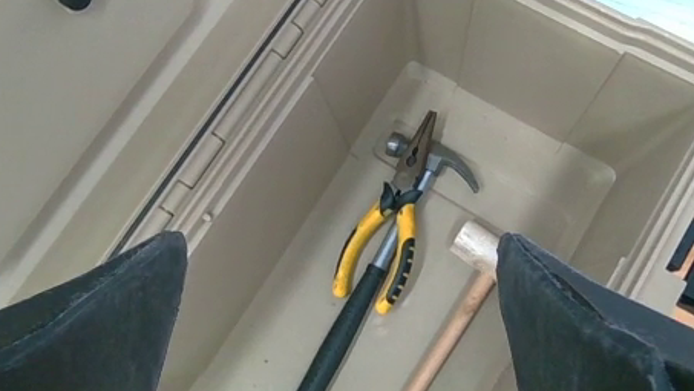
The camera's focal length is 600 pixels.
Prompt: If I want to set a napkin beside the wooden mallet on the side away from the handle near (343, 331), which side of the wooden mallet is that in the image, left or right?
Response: right

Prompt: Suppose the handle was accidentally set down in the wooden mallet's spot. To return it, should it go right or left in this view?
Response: left

